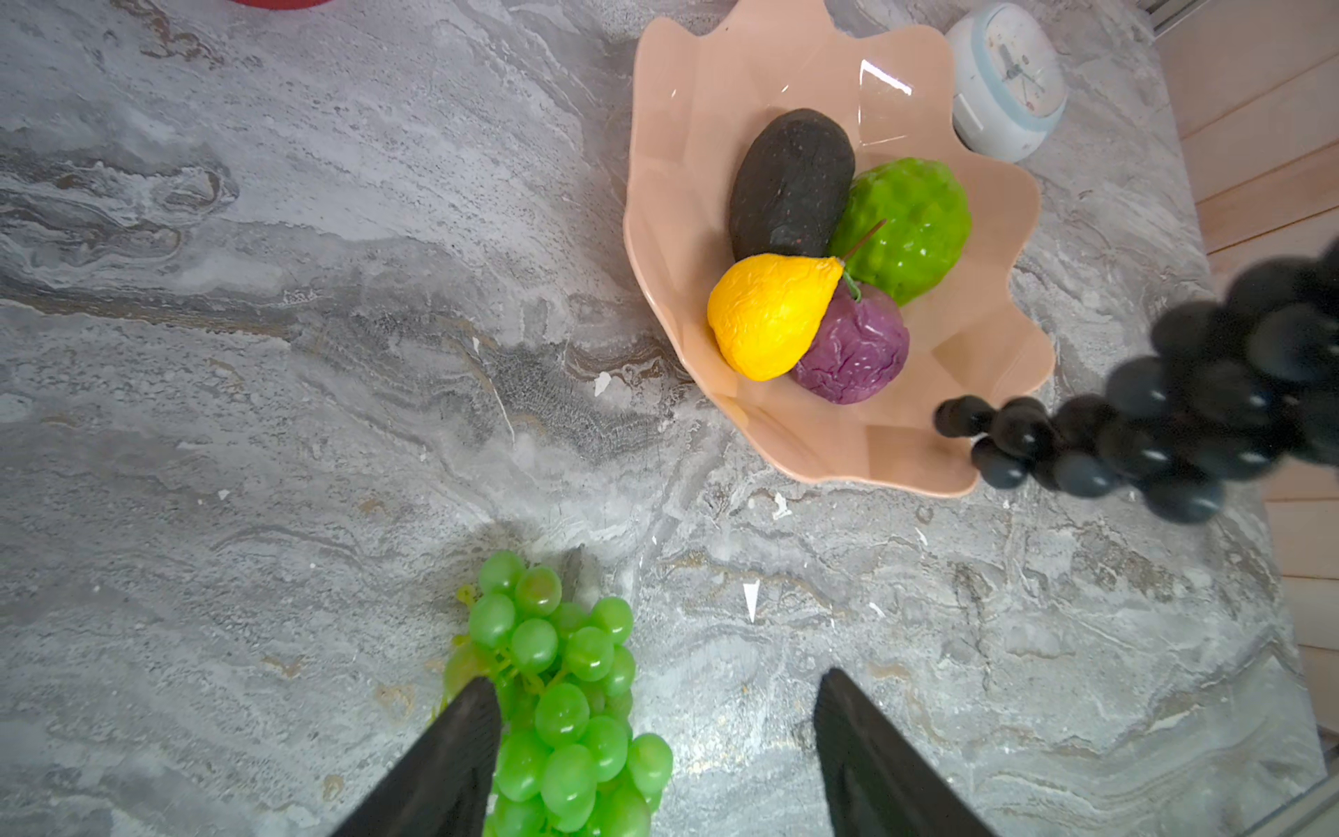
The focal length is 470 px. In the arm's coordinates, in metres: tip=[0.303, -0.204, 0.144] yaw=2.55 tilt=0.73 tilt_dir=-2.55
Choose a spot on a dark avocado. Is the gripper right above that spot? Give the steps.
Dark avocado: pixel (797, 169)
Spot straight below the gripper: (571, 618)
Error right in the image ≈ 0.098 m
Error up in the image ≈ 0.190 m
Image right, in the arm's axes = (cos(yaw), sin(yaw)) = (cos(2.55), sin(2.55)) = (-0.830, 0.558)
Image up, in the arm's axes = (-sin(yaw), cos(yaw)) = (-0.558, -0.830)
Move = error right * image right + error up * image up = 0.098 * (-0.830, 0.558) + 0.190 * (-0.558, -0.830) = (-0.187, -0.103) m
Target = tip + move = (0.303, -0.204) + (-0.187, -0.103) = (0.116, -0.307) m
Length of the move = sqrt((-0.187)^2 + (-0.103)^2) = 0.213 m
Lined up (within 0.02 m)? 0.213 >= 0.02, so no
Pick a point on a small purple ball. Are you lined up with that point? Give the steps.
Small purple ball: pixel (853, 358)
Spot straight below the gripper: (571, 618)
Error right in the image ≈ 0.130 m
Error up in the image ≈ 0.108 m
Image right, in the arm's axes = (cos(yaw), sin(yaw)) = (cos(2.55), sin(2.55)) = (-0.830, 0.558)
Image up, in the arm's axes = (-sin(yaw), cos(yaw)) = (-0.558, -0.830)
Move = error right * image right + error up * image up = 0.130 * (-0.830, 0.558) + 0.108 * (-0.558, -0.830) = (-0.168, -0.017) m
Target = tip + move = (0.303, -0.204) + (-0.168, -0.017) = (0.135, -0.221) m
Length of the move = sqrt((-0.168)^2 + (-0.017)^2) = 0.169 m
Lined up (within 0.02 m)? 0.169 >= 0.02, so no
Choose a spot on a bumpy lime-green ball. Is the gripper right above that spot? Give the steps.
Bumpy lime-green ball: pixel (913, 193)
Spot straight below the gripper: (571, 618)
Error right in the image ≈ 0.152 m
Error up in the image ≈ 0.179 m
Image right, in the arm's axes = (cos(yaw), sin(yaw)) = (cos(2.55), sin(2.55)) = (-0.830, 0.558)
Image up, in the arm's axes = (-sin(yaw), cos(yaw)) = (-0.558, -0.830)
Move = error right * image right + error up * image up = 0.152 * (-0.830, 0.558) + 0.179 * (-0.558, -0.830) = (-0.226, -0.064) m
Target = tip + move = (0.303, -0.204) + (-0.226, -0.064) = (0.077, -0.268) m
Length of the move = sqrt((-0.226)^2 + (-0.064)^2) = 0.235 m
Lined up (within 0.02 m)? 0.235 >= 0.02, so no
